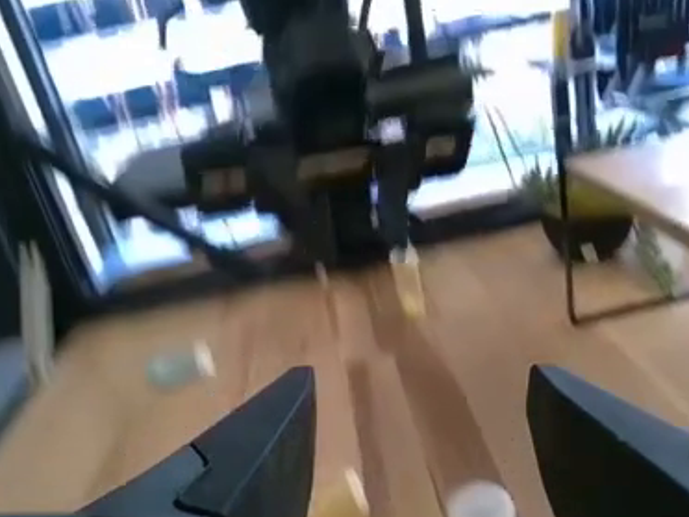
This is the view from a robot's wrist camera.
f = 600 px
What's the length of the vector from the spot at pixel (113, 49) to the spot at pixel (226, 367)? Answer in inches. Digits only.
111
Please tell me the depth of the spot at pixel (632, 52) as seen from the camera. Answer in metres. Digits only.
2.10
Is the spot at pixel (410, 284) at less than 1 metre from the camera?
yes
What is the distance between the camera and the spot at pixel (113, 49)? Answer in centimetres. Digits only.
296
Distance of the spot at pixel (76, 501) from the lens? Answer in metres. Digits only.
0.43
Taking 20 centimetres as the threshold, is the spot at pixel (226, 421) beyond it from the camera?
no
